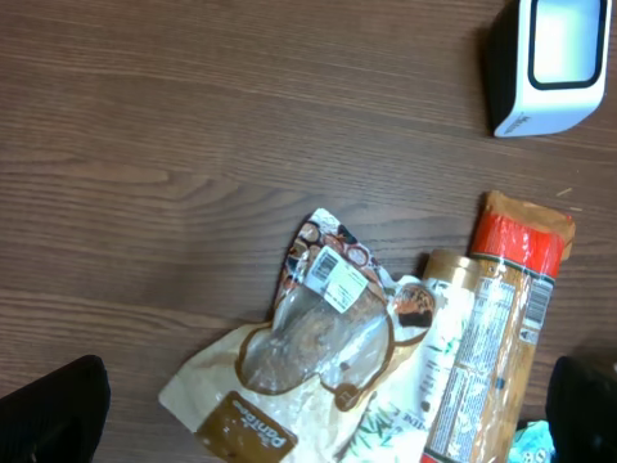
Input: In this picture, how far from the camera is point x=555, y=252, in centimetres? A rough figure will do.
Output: 38 centimetres
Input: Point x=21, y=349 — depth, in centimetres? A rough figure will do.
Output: 36 centimetres
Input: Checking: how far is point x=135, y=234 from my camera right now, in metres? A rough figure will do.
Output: 0.38 metres
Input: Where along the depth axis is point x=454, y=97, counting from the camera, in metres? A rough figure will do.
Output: 0.43 metres
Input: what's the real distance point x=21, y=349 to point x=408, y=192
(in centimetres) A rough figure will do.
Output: 37 centimetres
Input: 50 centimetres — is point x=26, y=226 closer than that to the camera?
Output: Yes
